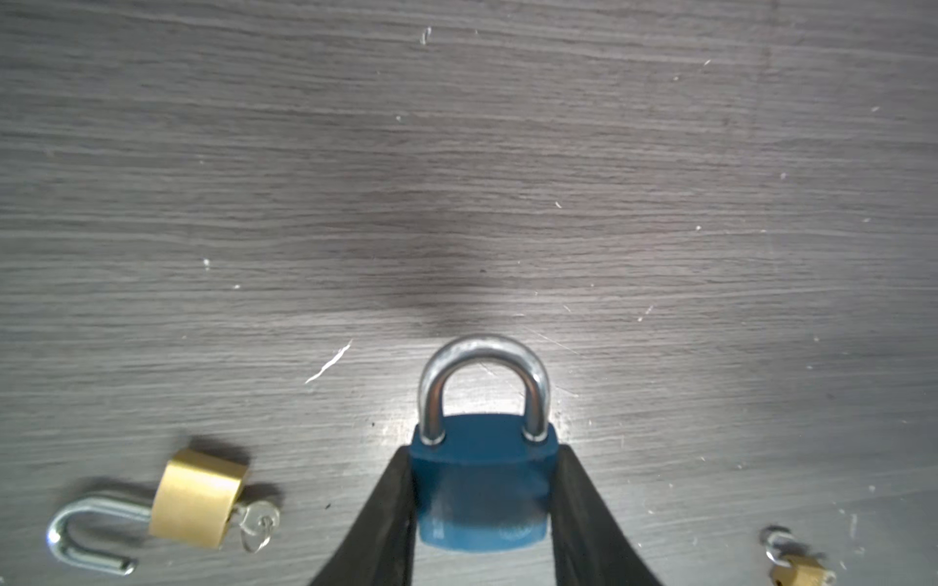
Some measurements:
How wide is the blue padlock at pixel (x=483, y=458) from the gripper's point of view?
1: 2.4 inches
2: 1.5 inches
2
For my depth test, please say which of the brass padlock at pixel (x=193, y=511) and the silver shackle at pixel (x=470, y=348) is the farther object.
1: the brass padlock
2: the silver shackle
1
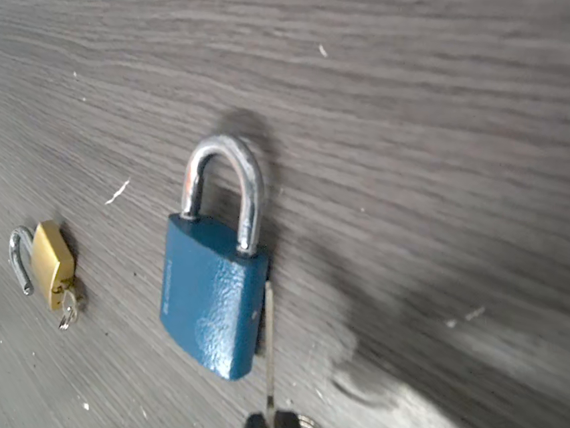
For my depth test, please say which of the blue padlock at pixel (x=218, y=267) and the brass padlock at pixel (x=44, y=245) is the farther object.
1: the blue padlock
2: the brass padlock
2
